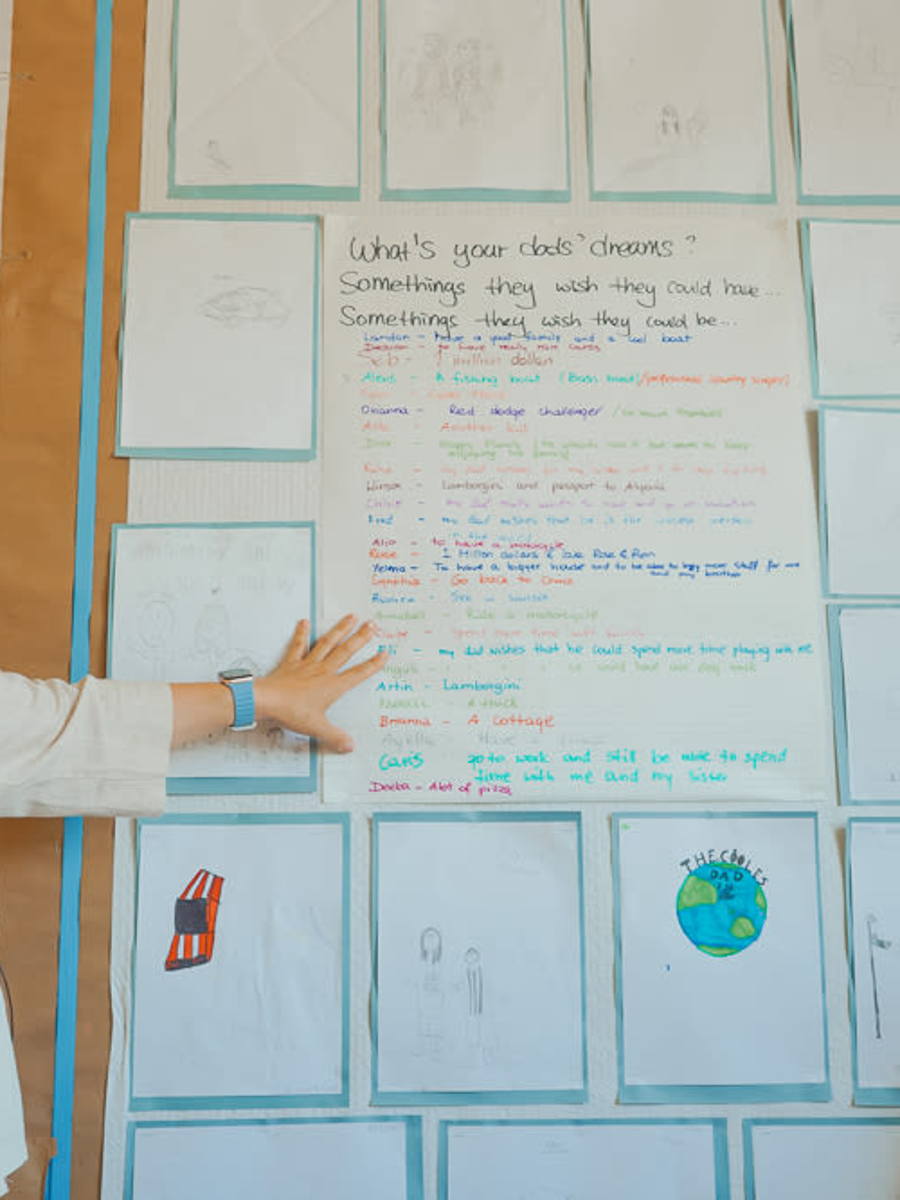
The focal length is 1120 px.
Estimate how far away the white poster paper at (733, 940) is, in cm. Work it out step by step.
Edges: (721, 812), (721, 1104)
Physical size ~ 38.1 cm
Size in the image = 1104 - 812 = 292 px
Depth = focal length * physical size / size in the image = 1120 * 38.1 / 292 = 146.1 cm
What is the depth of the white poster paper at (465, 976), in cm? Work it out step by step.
Edges: (478, 812), (478, 1104)
Physical size ~ 37.9 cm
Size in the image = 1104 - 812 = 292 px
Depth = focal length * physical size / size in the image = 1120 * 37.9 / 292 = 145.4 cm
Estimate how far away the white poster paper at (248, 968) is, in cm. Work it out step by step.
Edges: (239, 814), (239, 1107)
Physical size ~ 37.8 cm
Size in the image = 1107 - 814 = 293 px
Depth = focal length * physical size / size in the image = 1120 * 37.8 / 293 = 144.5 cm
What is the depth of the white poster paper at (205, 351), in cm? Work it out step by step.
Edges: (217, 214), (217, 460)
Physical size ~ 34.2 cm
Size in the image = 460 - 214 = 246 px
Depth = focal length * physical size / size in the image = 1120 * 34.2 / 246 = 155.7 cm
